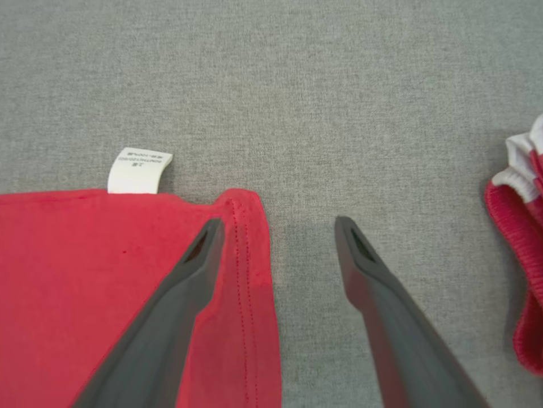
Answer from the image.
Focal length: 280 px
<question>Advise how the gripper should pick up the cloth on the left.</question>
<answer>Pinch it gently by its stitched edge and lift slowly so it doesn't slip.</answer>
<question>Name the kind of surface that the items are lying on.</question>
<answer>A grey woven fabric surface</answer>
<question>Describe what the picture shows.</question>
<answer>Two dark gripper fingers reach over a grey woven surface, with a piece of red fabric bearing a white tag on the left and a bunched red and white fabric item at the right edge.</answer>
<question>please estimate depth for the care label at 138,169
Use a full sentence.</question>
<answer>The distance between the lens and the care label at 138,169 is 5.6 in.</answer>
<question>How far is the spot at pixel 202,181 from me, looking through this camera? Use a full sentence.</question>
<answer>The distance from the camera to the spot at pixel 202,181 is 6.0 in.</answer>
